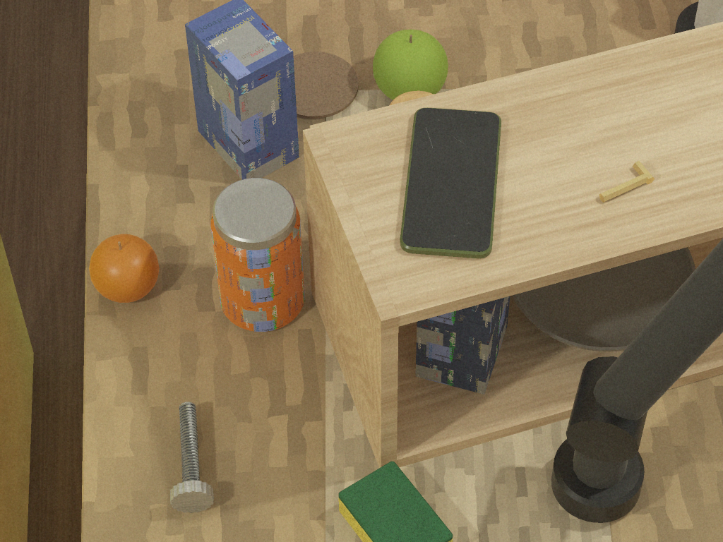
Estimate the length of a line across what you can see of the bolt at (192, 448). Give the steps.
Real size ≈ 10.5 cm
Edges: (192, 402), (192, 512)
Size in the image = 512 - 402 = 110 px
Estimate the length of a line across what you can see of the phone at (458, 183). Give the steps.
Real size ≈ 7.6 cm
Edges: (406, 179), (496, 186)
Size in the image = √((496 - 406)² + (186 - 179)²) = 90 px
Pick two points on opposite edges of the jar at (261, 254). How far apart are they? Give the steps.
Real size ≈ 8.0 cm
Edges: (214, 260), (301, 249)
Size in the image = √((301 - 214)² + (260 - 249)²) = 88 px
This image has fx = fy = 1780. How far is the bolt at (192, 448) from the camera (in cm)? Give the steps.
Depth = focal length · real size / size in the image = 1780 · 10.5 / 110 = 169.9 cm
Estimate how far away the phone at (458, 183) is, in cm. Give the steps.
Depth = focal length · real size / size in the image = 1780 · 7.6 / 90 = 150.3 cm
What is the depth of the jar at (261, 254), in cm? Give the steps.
Depth = focal length · real size / size in the image = 1780 · 8.0 / 88 = 161.8 cm
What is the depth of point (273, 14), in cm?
195.9
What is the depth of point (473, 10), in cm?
195.9
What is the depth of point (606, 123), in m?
1.541
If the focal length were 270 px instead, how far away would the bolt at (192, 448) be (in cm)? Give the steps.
Depth = focal length · real size / size in the image = 270 · 10.5 / 110 = 25.8 cm
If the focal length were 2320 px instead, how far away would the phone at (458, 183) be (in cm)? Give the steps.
Depth = focal length · real size / size in the image = 2320 · 7.6 / 90 = 195.9 cm
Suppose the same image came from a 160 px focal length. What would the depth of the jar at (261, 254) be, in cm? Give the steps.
Depth = focal length · real size / size in the image = 160 · 8.0 / 88 = 14.5 cm
